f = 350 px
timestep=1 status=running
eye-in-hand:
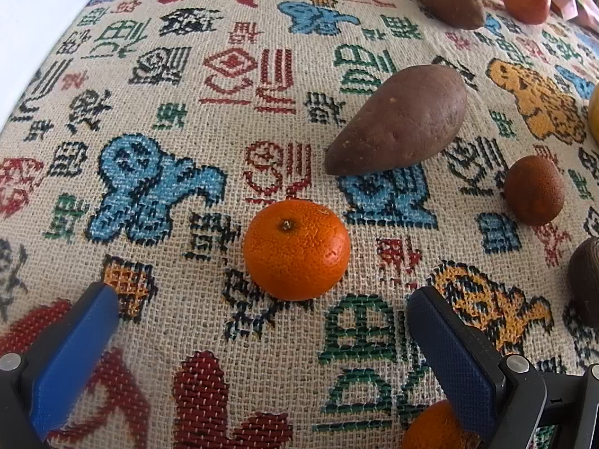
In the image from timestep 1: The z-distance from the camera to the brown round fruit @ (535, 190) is 11 cm.
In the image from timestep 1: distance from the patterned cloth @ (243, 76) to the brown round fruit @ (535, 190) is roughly 16 cm
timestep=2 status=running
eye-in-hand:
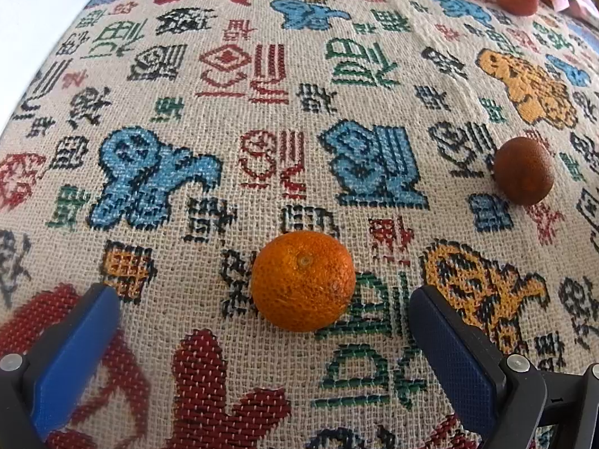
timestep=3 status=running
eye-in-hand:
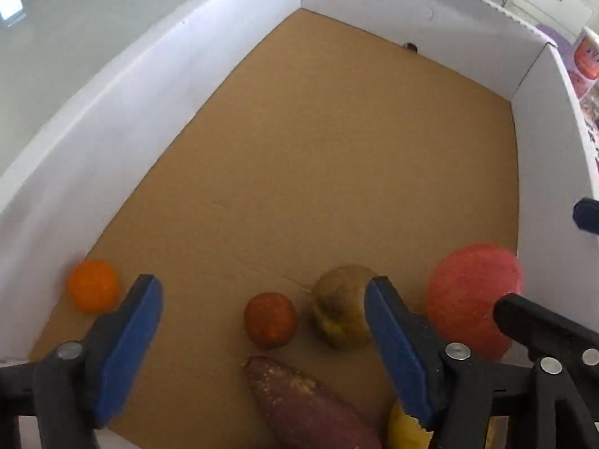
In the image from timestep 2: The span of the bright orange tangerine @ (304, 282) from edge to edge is 3 cm.
